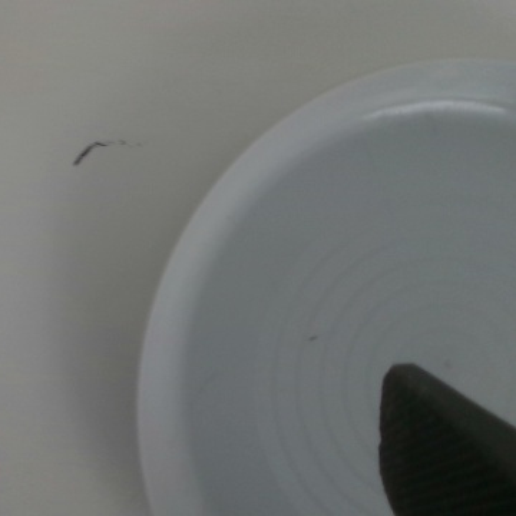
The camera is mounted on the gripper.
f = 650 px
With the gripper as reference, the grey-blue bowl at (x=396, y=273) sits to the right.
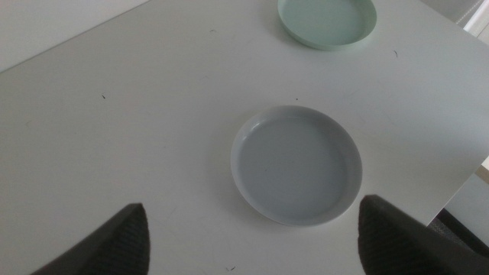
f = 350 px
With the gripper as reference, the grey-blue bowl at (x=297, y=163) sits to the right.
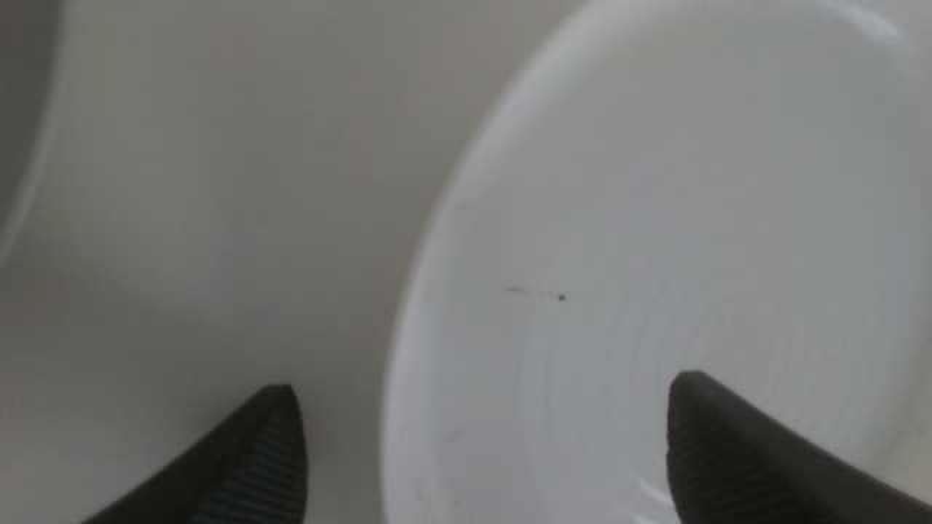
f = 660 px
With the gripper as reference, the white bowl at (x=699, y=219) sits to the right.
